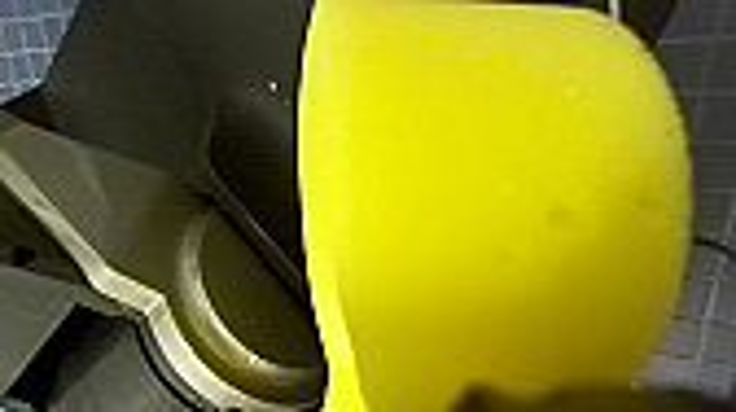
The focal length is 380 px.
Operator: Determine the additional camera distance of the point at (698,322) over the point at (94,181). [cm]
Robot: 27.8
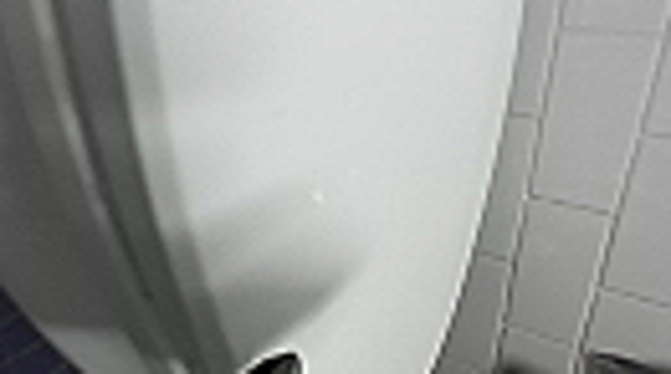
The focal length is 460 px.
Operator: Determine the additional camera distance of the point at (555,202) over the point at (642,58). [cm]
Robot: 7.8
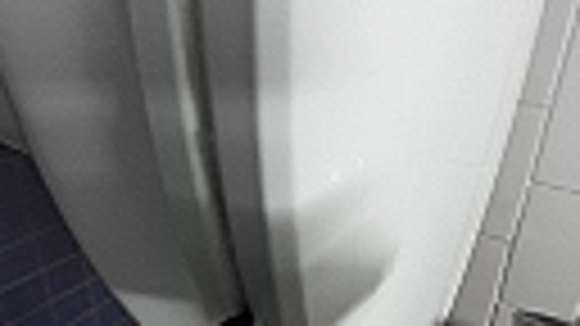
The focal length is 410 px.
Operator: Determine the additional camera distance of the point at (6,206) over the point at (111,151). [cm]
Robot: 37.0
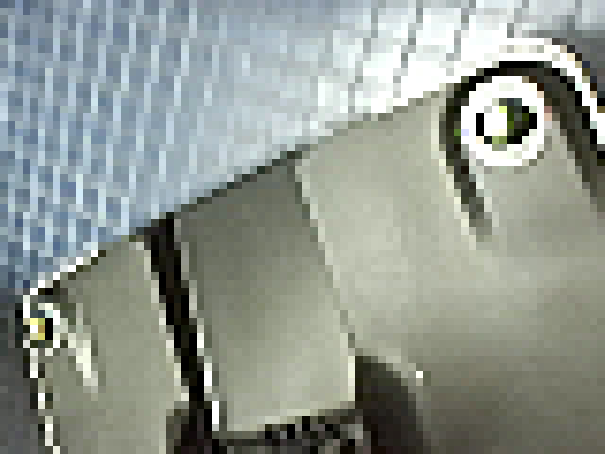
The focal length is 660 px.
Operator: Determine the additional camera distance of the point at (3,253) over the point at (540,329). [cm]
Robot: 70.2
